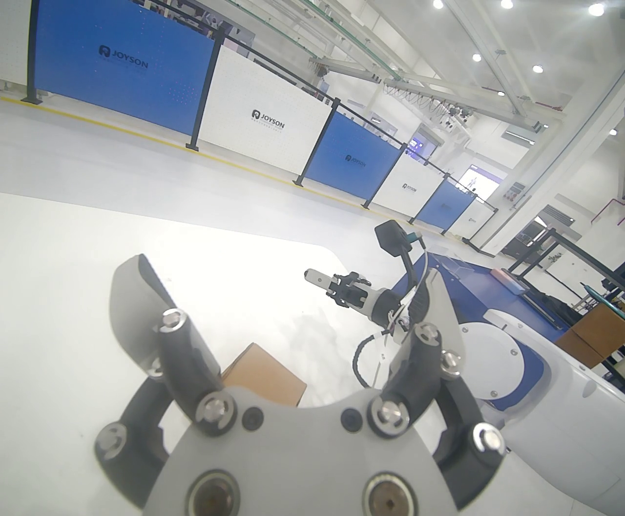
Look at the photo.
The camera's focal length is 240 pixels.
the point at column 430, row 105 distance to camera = 5.8 m
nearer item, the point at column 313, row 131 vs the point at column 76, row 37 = the point at column 76, row 37
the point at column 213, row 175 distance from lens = 2.5 m
